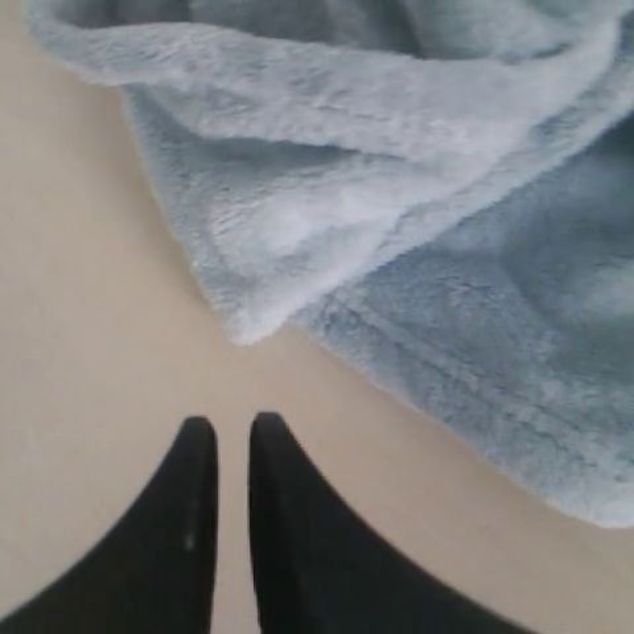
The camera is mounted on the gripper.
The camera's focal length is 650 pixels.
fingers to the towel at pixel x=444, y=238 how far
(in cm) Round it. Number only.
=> 13
